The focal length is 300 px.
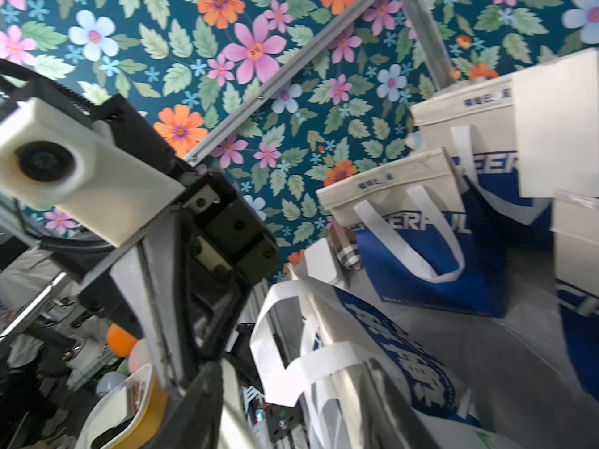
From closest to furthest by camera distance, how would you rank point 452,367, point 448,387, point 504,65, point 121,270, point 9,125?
point 9,125
point 121,270
point 448,387
point 452,367
point 504,65

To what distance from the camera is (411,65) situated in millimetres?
812

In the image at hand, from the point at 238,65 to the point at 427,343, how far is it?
660mm

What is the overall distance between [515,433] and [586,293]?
218mm

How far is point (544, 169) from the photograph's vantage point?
35.7 centimetres

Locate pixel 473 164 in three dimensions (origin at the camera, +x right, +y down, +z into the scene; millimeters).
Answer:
(235, -77, 421)

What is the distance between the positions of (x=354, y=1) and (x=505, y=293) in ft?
2.175

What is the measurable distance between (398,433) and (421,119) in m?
0.438

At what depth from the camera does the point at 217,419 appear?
9.8 cm

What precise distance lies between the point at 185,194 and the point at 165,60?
0.617m

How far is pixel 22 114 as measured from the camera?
0.369 feet

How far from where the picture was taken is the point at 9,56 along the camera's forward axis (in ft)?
1.842

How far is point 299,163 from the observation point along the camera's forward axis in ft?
2.718

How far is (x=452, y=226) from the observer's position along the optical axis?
0.399 m

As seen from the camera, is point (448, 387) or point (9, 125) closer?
point (9, 125)

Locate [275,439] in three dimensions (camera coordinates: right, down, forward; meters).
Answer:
(-0.044, 0.347, 0.543)

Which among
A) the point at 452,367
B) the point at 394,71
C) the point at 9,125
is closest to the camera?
the point at 9,125

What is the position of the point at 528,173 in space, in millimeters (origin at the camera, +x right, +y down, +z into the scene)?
(269, -58, 369)

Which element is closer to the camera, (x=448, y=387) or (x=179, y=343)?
(x=179, y=343)

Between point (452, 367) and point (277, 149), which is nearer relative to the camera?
point (452, 367)

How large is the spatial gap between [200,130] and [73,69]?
28.6cm

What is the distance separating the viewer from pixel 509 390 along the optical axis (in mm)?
405

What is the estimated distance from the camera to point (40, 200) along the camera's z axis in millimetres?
130
